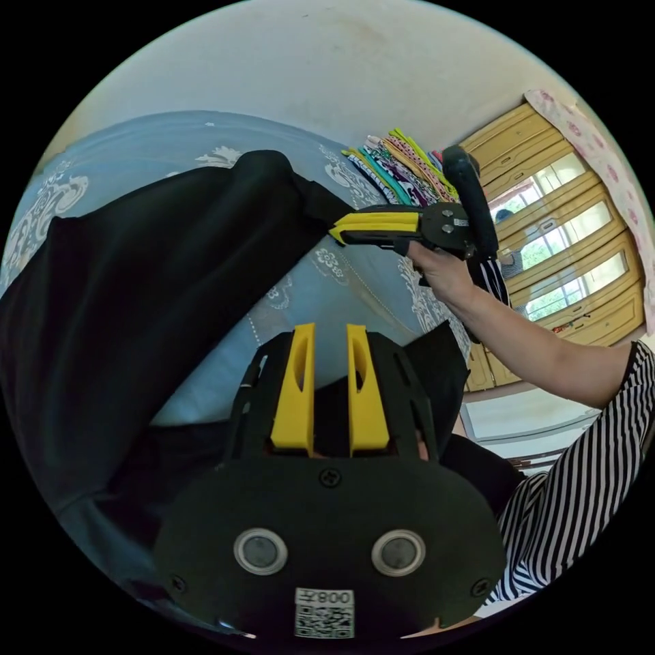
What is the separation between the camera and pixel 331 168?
45.6 cm

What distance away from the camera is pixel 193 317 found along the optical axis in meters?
0.15

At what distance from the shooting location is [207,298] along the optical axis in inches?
6.60

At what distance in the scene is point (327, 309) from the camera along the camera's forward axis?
266mm

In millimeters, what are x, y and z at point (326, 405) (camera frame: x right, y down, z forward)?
(-3, 83, 213)

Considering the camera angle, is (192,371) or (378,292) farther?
(378,292)

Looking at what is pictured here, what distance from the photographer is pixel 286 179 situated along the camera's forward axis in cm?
27.9

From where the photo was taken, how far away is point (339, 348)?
25.6 centimetres

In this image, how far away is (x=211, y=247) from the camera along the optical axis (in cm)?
17.9

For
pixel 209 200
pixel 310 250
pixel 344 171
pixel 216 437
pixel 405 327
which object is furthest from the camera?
pixel 344 171

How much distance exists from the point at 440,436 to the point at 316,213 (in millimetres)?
463

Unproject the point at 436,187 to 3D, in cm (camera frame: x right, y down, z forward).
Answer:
(33.7, -45.9, 44.3)

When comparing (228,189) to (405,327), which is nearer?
(228,189)

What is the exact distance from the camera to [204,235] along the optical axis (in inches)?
6.91

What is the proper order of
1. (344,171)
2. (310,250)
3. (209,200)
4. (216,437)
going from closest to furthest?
(216,437) < (209,200) < (310,250) < (344,171)

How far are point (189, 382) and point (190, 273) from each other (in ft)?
0.35

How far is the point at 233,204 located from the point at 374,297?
0.27 metres

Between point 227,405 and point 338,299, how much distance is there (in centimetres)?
20.2

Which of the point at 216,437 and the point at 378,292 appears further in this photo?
the point at 378,292

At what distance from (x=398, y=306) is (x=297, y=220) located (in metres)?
0.25

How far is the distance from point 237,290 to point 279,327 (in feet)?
0.21

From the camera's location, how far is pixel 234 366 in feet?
0.57

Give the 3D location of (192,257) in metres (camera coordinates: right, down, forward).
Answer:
(-0.145, -0.080, 0.164)
